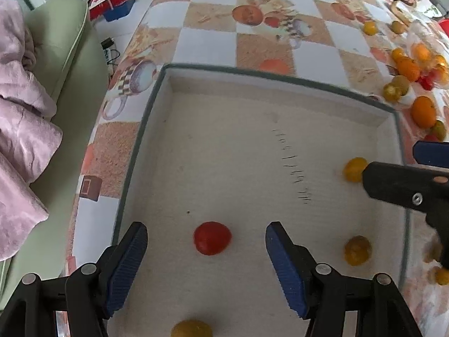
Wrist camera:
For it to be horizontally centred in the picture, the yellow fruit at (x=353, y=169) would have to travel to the left.
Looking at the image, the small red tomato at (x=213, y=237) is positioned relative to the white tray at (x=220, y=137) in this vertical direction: down.
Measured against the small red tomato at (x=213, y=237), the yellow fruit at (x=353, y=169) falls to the right in the image.
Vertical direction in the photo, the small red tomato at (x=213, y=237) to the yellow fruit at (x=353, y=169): up.
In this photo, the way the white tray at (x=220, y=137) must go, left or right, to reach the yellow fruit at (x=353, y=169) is right.
